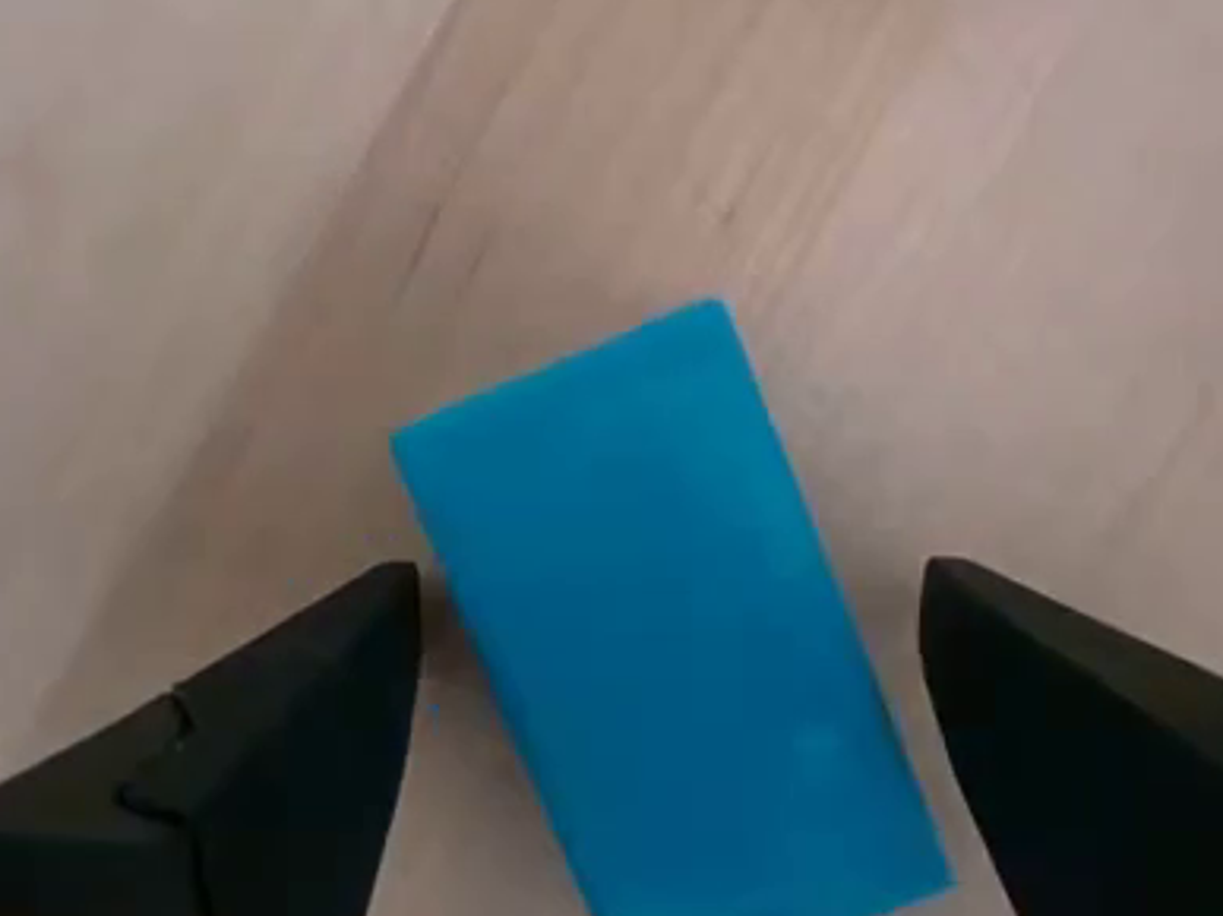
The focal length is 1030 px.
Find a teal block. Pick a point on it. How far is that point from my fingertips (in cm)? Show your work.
Where the fingertips would meet: pixel (686, 607), depth ≈ 10.9 cm
Teal block: pixel (668, 645), depth ≈ 9.7 cm
Ahead = object depth - fingertip depth = 9.7 - 10.9 = -1.2 cm
Right of the fingertips ≈ -0.3 cm
Down from the fingertips ≈ 0.2 cm
Total distance = √(ahead² + right² + down²) = √((-1.2)² + (-0.3)² + 0.2²) = 1.3 cm
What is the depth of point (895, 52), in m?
0.112
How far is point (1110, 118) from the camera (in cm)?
11.3
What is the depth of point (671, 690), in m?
0.097
